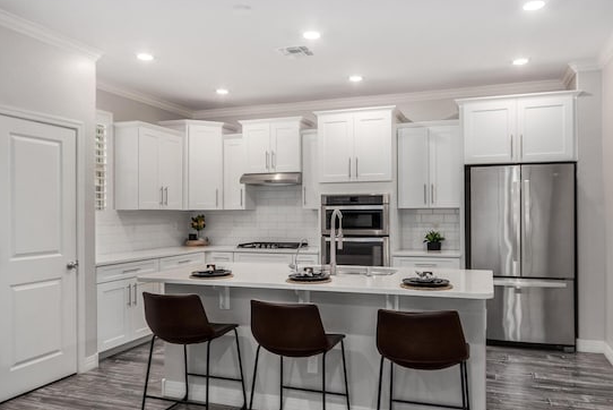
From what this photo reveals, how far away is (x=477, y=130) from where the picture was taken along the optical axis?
195 inches

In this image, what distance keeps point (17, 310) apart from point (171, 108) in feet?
11.4

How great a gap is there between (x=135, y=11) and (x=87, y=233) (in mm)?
1921

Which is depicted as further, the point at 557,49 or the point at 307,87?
the point at 307,87

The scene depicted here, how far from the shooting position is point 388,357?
2.60m

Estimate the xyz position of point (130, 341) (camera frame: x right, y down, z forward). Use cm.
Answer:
(-175, 136, 490)

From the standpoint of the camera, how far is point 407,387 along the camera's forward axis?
3.00m

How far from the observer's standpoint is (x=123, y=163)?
5348mm

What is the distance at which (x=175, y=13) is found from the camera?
353 cm

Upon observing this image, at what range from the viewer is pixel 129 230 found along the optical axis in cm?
563

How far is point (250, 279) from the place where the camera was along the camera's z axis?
320 cm

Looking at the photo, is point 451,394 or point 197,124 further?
point 197,124

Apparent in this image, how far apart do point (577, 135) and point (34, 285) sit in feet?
16.3

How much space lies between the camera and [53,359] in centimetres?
396

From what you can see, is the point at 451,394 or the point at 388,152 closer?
the point at 451,394

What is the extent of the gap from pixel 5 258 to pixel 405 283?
2859mm

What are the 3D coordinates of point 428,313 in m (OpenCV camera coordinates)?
(0.62, 0.55, 2.47)

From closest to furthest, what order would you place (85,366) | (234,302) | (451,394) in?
(451,394)
(234,302)
(85,366)

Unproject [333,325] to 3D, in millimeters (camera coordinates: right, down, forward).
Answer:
(176, 793, 3192)

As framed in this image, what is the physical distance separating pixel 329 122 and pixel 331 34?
5.63 feet

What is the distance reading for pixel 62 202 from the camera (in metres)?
4.05

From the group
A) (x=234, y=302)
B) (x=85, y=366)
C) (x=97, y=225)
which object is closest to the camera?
(x=234, y=302)

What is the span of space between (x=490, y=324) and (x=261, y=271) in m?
2.59
